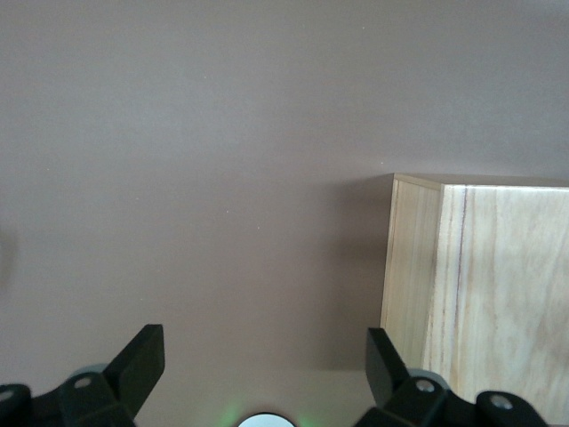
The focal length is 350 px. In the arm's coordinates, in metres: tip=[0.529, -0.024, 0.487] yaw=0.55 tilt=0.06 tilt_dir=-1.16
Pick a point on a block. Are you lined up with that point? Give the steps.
Block: pixel (475, 307)
Where the gripper would land: (284, 211)
Gap right in the image ~ 0.259 m
Gap up in the image ~ -0.108 m
Image right, in the arm's axes = (cos(yaw), sin(yaw)) = (cos(0.55), sin(0.55)) = (0.853, 0.523)
Image up, in the arm's axes = (-sin(yaw), cos(yaw)) = (-0.523, 0.853)
Move = gap right * image right + gap up * image up = 0.259 * (0.853, 0.523) + (-0.108) * (-0.523, 0.853) = (0.277, 0.043) m
Target = tip + move = (0.529, -0.024) + (0.277, 0.043) = (0.806, 0.019) m
Distance to move = sqrt(0.277**2 + 0.043**2) = 0.280 m
Lined up (within 0.02 m)? 0.280 >= 0.02, so no
